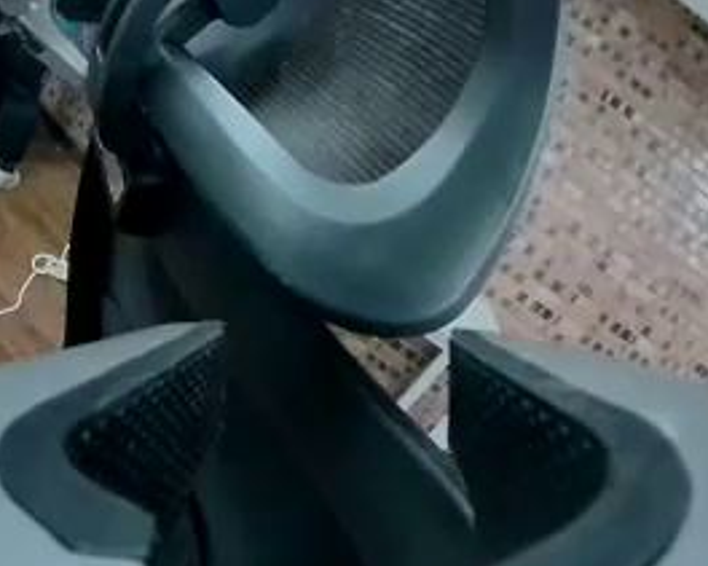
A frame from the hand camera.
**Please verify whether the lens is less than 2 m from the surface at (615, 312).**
Yes

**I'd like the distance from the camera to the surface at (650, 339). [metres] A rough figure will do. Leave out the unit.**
1.6

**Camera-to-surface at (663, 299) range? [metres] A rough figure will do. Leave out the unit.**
1.6

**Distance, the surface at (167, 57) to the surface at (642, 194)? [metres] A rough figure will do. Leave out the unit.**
1.9

